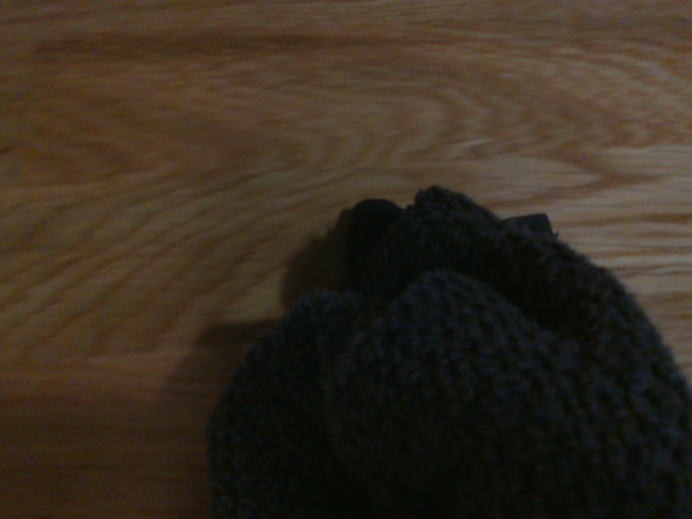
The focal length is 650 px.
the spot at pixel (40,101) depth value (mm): 203
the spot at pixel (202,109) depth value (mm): 207
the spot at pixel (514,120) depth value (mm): 218
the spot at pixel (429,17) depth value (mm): 227
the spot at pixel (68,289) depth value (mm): 189
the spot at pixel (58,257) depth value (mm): 191
